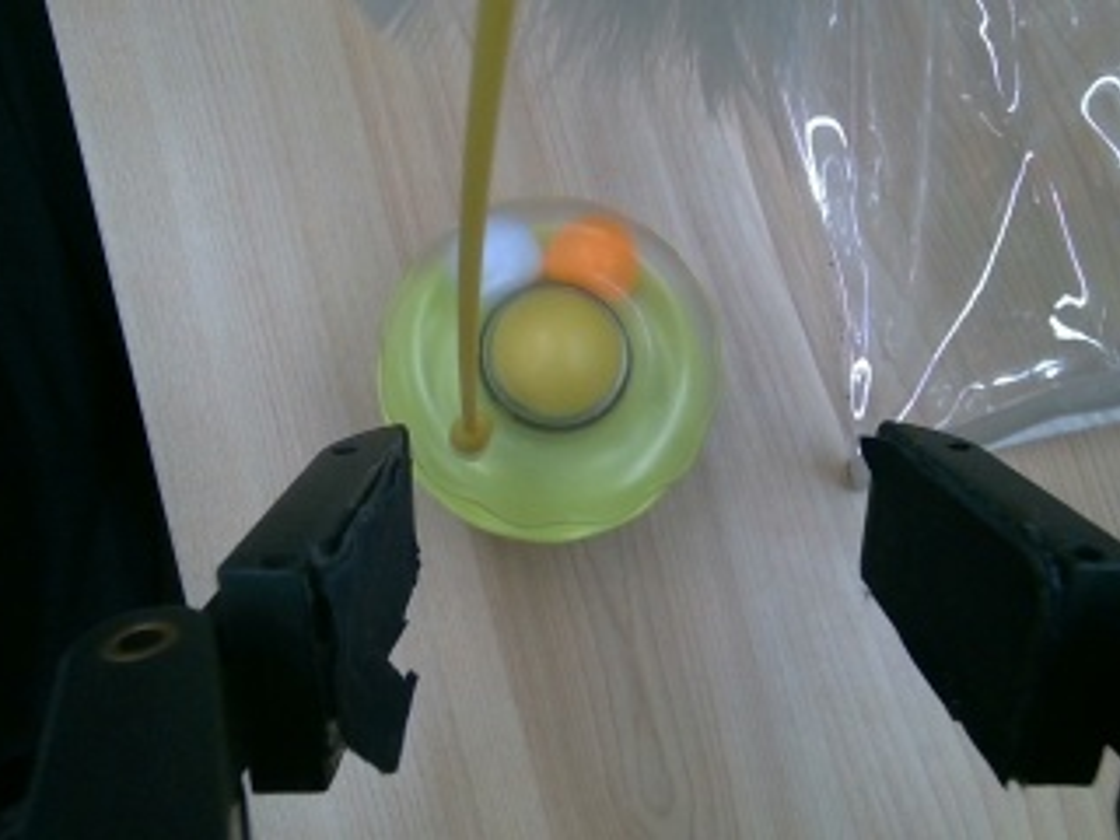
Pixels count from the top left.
[request] Can you estimate how wide the orange ball at (x=589, y=260) actually is (centimetres)?
[reply] 2.3 cm.
[request] Does the yellow ball at (x=554, y=334) have a width larger than 1 cm? Reply YES or NO.
[reply] YES.
[request] How far off is the orange ball at (x=589, y=260) from whoever took this picture (centimetres)?
[reply] 19.0 cm.
